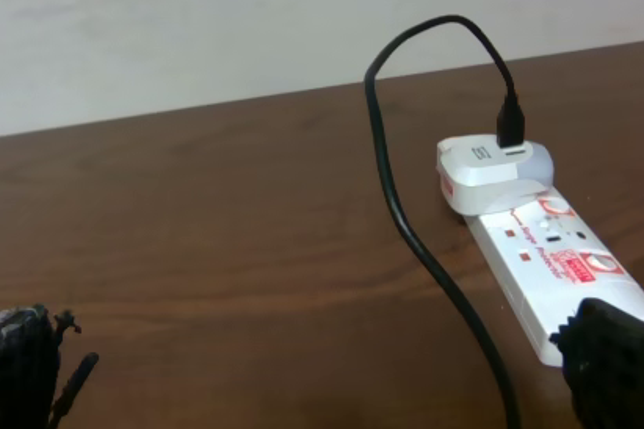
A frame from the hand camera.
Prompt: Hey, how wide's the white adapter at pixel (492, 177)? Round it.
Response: 7 centimeters.

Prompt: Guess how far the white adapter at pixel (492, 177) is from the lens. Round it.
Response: 33 centimeters.

